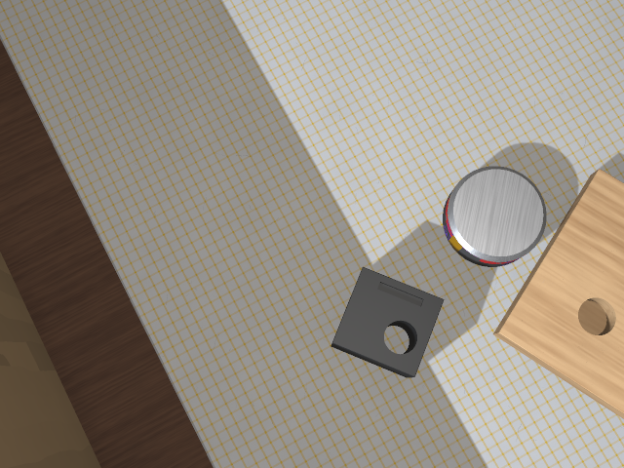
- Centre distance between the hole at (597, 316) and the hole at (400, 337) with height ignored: 17.2 cm
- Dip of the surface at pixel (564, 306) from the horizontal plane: 0 degrees
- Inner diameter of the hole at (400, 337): 2.7 cm
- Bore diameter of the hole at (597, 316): 3.2 cm
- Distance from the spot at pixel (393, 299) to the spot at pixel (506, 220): 12.3 cm
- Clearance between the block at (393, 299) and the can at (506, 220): 5.0 cm
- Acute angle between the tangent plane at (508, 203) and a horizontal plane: 0 degrees
